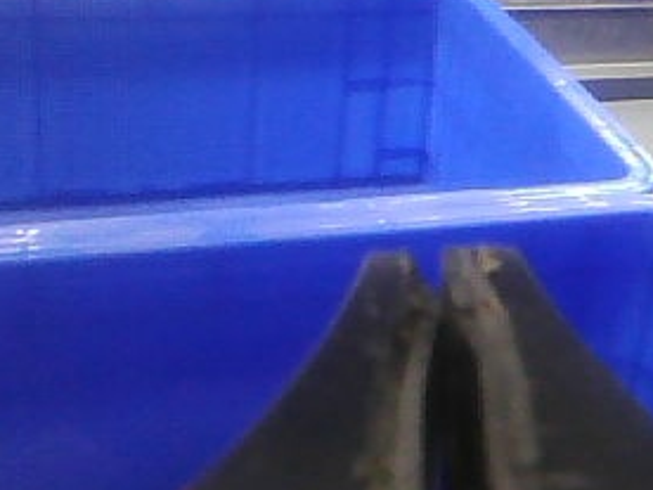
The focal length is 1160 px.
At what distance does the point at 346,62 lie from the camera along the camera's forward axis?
2.588 feet

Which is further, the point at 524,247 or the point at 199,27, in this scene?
the point at 199,27

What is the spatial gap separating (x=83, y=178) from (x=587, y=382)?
0.724m

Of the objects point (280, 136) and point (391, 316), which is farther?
point (280, 136)

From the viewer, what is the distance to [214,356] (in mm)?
490

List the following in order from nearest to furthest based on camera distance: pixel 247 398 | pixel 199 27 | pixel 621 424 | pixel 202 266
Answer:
pixel 621 424 < pixel 202 266 < pixel 247 398 < pixel 199 27

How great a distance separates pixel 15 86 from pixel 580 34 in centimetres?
65.3

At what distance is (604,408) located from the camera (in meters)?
0.091

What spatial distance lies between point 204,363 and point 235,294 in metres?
0.033

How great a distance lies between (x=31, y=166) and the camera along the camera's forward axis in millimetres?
783

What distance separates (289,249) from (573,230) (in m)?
0.121

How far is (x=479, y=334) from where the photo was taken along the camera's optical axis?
4.03 inches

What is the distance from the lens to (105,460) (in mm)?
503

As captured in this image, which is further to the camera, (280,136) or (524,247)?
(280,136)

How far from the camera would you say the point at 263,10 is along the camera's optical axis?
0.762m

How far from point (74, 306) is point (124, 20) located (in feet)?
1.079

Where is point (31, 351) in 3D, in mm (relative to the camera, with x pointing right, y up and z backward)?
(-112, -39, -470)

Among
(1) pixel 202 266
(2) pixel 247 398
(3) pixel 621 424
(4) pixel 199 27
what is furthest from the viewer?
(4) pixel 199 27

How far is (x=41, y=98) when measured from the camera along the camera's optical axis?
76.1 cm

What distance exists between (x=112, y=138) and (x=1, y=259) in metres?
0.343

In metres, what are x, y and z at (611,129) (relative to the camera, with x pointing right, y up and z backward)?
(0.142, 0.056, -0.567)

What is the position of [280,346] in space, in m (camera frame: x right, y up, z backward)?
(-0.018, -0.041, -0.496)

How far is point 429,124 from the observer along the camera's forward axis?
0.820 m
